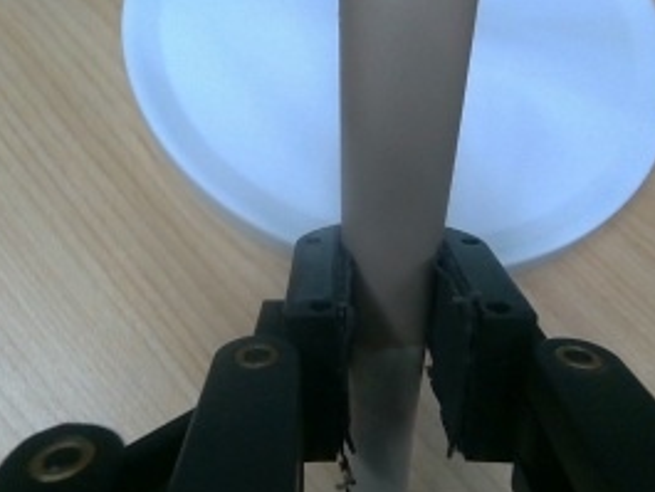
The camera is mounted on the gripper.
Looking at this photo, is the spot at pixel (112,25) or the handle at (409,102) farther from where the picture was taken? the spot at pixel (112,25)
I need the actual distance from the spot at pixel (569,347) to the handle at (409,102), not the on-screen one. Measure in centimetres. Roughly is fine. about 4 cm
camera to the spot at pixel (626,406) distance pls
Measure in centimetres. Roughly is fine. about 6 cm
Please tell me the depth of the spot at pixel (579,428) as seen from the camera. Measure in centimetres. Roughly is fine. about 6 cm
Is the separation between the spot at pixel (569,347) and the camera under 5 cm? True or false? false
